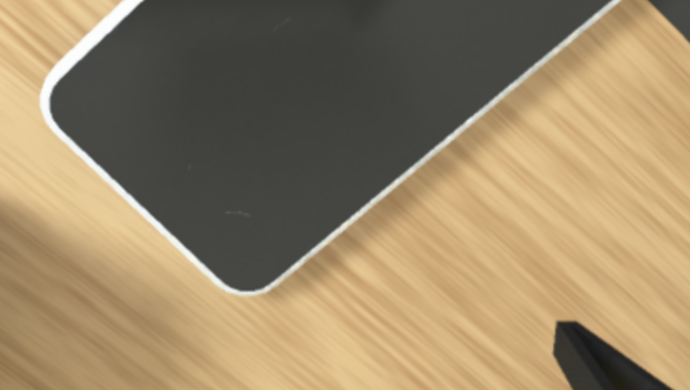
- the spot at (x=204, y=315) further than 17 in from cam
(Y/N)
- N.
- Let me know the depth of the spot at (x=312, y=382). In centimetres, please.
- Around 26.2 cm.
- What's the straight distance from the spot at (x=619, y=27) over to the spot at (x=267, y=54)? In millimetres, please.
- Around 80 mm.
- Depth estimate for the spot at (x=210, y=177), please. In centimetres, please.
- Around 22.7 cm.
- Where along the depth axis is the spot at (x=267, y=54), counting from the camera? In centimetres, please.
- Around 21.8 cm.
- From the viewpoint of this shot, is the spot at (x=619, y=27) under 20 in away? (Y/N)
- Y.
